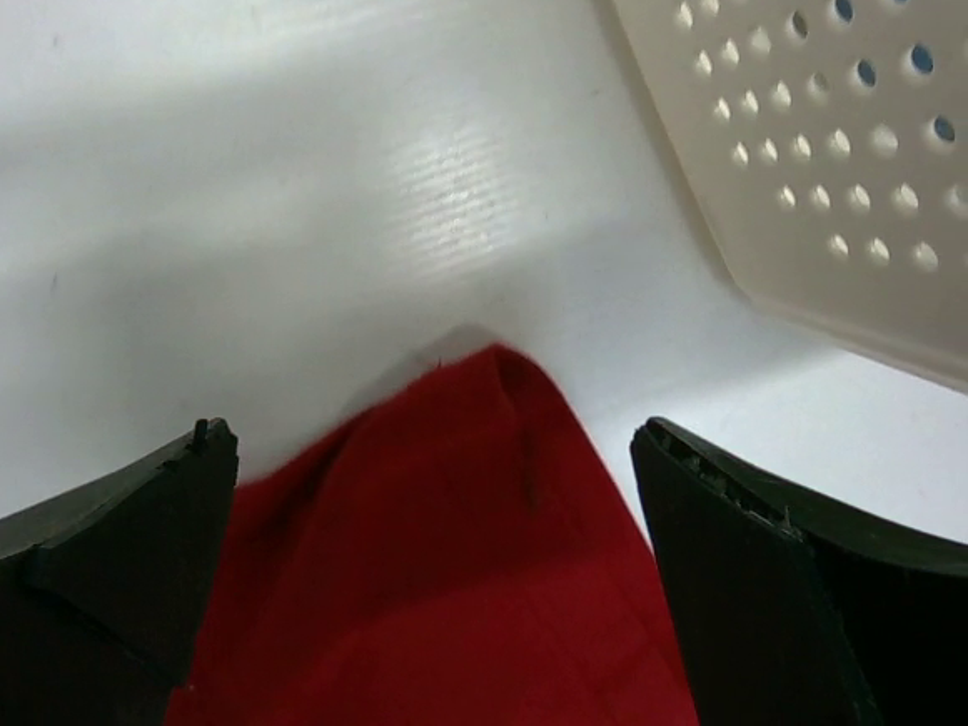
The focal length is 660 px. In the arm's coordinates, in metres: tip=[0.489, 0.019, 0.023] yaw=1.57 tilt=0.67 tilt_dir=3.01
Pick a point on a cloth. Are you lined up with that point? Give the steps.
Cloth: pixel (443, 566)
Going straight down, the gripper lands at: (421, 392)
Gap right in the picture ≈ 0.006 m
Gap up in the picture ≈ -0.053 m
Picture right, in the arm's axes = (cos(yaw), sin(yaw)) = (cos(1.57), sin(1.57)) = (0.001, 1.000)
Picture up, in the arm's axes = (-sin(yaw), cos(yaw)) = (-1.000, 0.001)
Move = gap right × picture right + gap up × picture up = 0.006 × (0.001, 1.000) + (-0.053) × (-1.000, 0.001) = (0.053, 0.006) m
New position = tip + move = (0.489, 0.019) + (0.053, 0.006) = (0.542, 0.025) m
Distance to move = √(0.053² + 0.006²) = 0.053 m
Lined up (within 0.02 m)? 0.053 ≥ 0.02, so no
